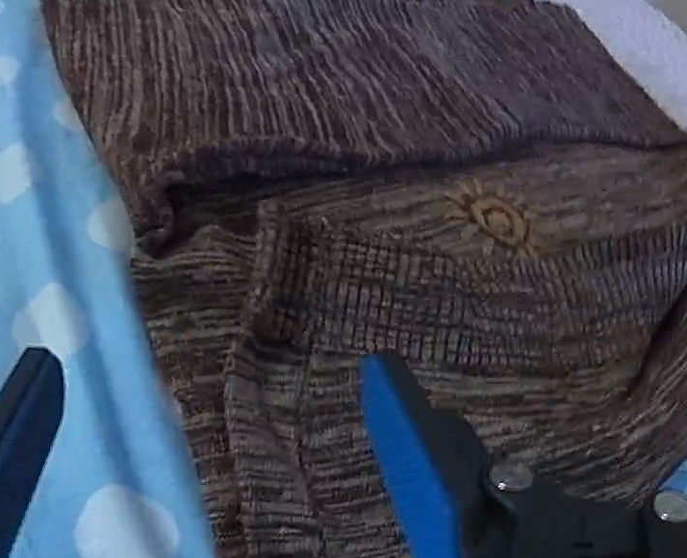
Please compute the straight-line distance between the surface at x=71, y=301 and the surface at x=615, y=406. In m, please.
0.22
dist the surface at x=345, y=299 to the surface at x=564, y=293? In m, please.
0.11
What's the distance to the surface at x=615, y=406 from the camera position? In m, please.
0.23
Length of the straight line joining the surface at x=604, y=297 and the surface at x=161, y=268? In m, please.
0.19
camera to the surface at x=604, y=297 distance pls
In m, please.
0.25
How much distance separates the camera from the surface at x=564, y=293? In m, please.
0.25
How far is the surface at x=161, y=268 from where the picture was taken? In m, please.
0.19
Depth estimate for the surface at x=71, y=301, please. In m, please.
0.18
